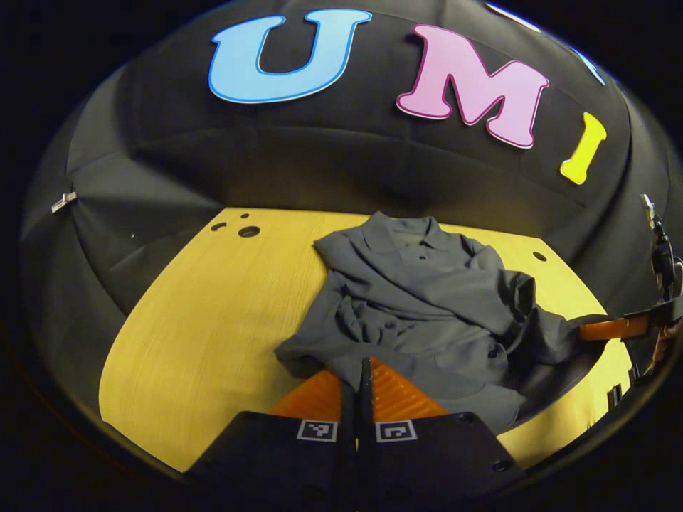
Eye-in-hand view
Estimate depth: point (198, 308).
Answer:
approximately 0.315 meters
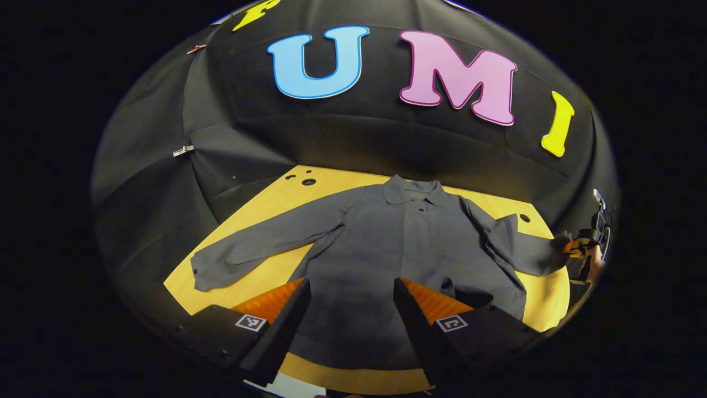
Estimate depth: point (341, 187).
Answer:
approximately 0.609 meters
